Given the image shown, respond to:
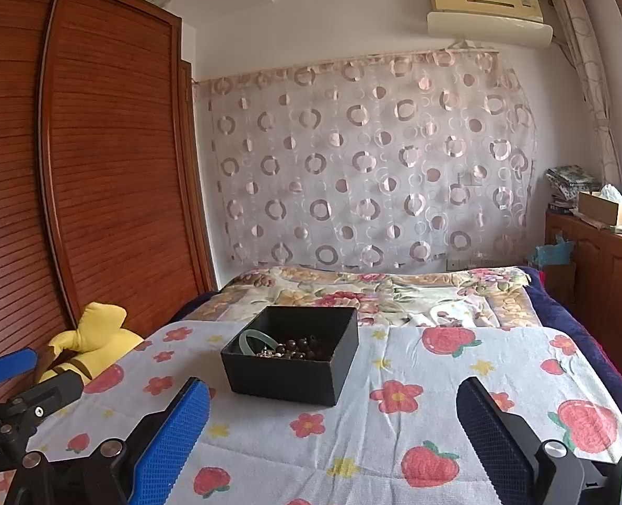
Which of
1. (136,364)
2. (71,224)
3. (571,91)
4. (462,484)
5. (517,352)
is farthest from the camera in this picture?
(571,91)

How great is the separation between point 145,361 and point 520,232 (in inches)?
87.64

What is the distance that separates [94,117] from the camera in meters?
0.84

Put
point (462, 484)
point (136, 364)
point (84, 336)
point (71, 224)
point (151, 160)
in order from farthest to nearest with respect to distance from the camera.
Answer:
point (151, 160)
point (71, 224)
point (84, 336)
point (136, 364)
point (462, 484)

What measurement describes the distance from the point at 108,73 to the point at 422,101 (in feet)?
5.85

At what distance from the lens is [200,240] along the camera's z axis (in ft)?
4.93

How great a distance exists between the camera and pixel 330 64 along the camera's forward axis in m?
1.95

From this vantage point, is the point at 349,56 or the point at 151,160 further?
the point at 349,56

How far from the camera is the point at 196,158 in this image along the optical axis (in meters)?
2.28

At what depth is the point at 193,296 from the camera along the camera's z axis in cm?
141.2

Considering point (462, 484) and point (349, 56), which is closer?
point (462, 484)

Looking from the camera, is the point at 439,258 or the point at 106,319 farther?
the point at 439,258

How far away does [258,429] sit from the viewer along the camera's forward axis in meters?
0.28

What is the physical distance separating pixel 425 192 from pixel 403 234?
0.32 meters

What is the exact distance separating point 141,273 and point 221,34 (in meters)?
2.07

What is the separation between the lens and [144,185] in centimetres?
112.5

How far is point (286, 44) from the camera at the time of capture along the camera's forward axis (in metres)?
1.99

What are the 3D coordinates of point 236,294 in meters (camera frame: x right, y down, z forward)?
(-0.322, 0.176, 1.349)

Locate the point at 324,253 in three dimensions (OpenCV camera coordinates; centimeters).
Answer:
(9.2, 0.3, 228.6)

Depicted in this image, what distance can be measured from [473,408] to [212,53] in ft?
9.07

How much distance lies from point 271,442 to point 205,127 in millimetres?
2430

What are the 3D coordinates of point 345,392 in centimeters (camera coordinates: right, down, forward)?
(3.6, 15.2, 32.4)

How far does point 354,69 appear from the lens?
1924 millimetres
